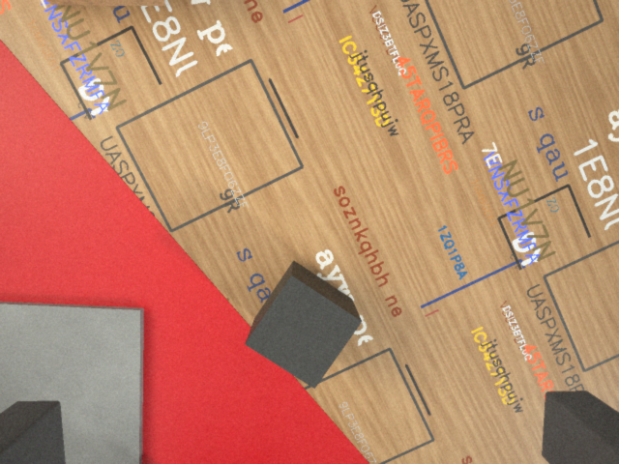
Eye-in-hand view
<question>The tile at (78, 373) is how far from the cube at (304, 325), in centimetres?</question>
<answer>about 14 centimetres</answer>
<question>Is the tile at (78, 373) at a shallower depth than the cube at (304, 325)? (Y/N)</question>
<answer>N</answer>
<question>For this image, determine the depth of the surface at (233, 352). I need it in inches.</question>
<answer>about 9 inches</answer>
